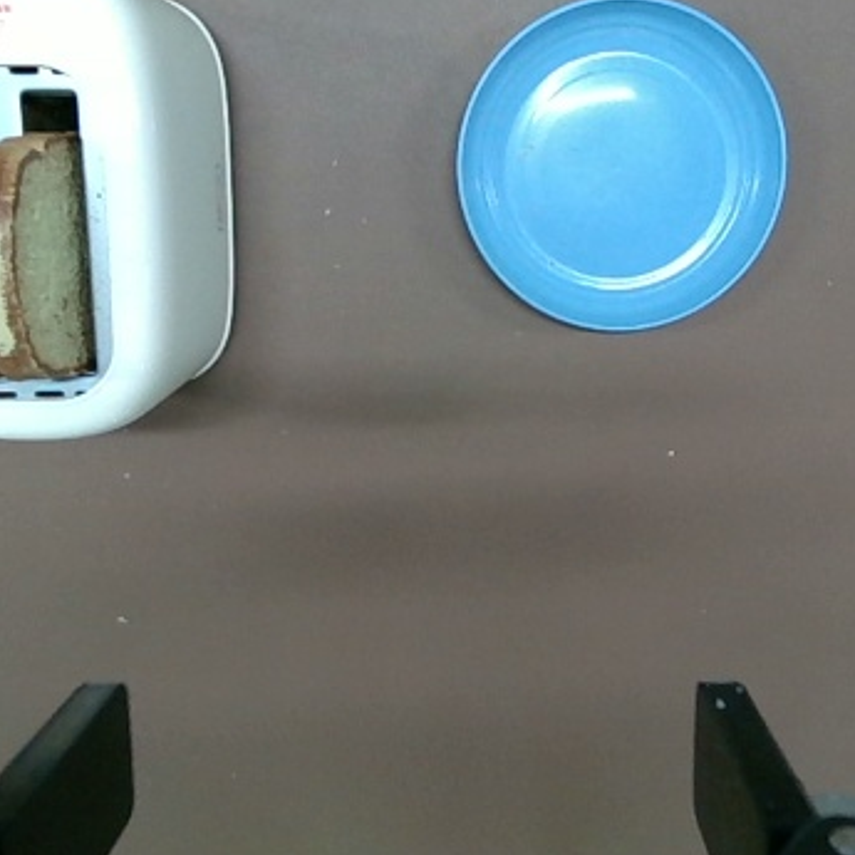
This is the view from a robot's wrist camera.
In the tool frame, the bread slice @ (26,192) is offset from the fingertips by 173 mm left, 102 mm up and 233 mm forward.
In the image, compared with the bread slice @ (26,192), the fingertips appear lower.
